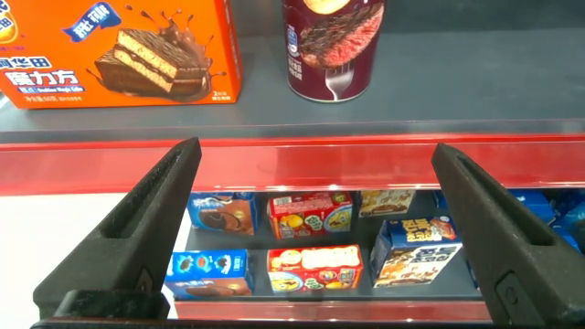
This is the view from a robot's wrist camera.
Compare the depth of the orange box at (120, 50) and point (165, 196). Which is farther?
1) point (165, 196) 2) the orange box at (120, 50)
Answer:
2)
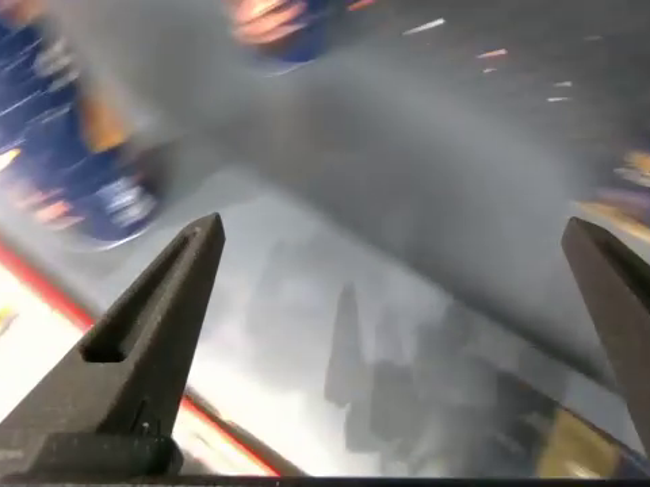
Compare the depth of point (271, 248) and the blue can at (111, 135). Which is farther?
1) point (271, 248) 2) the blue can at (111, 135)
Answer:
1)
